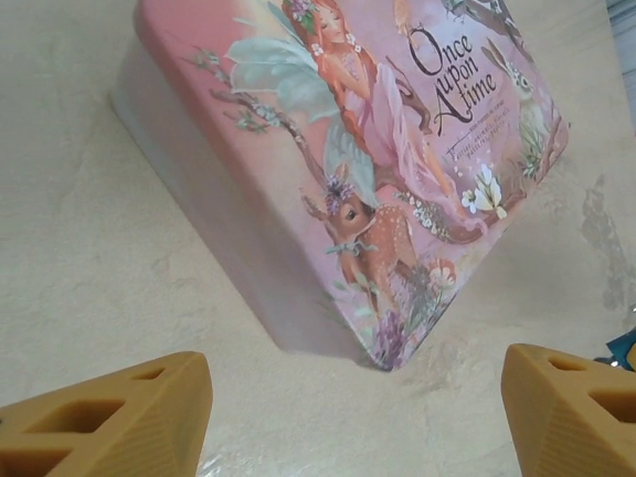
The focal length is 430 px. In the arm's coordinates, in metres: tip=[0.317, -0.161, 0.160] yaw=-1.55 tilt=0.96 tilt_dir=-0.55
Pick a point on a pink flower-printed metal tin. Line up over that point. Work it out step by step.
Pink flower-printed metal tin: at (339, 107)
Going straight down, the gripper lands at: (168, 357)
Offset right in the image ≈ 0.035 m
Offset up in the image ≈ 0.104 m
Image right, in the arm's axes = (cos(yaw), sin(yaw)) = (cos(-1.55), sin(-1.55)) = (0.021, -1.000)
Image up, in the arm's axes = (-sin(yaw), cos(yaw)) = (1.000, 0.021)
Move = offset right × image right + offset up × image up = 0.035 × (0.021, -1.000) + 0.104 × (1.000, 0.021) = (0.105, -0.033) m
New position = tip + move = (0.317, -0.161) + (0.105, -0.033) = (0.422, -0.194) m
Length of the move = √(0.105² + (-0.033)²) = 0.110 m
Lined up before moving (within 0.02 m)? 0.110 ≥ 0.02, so no
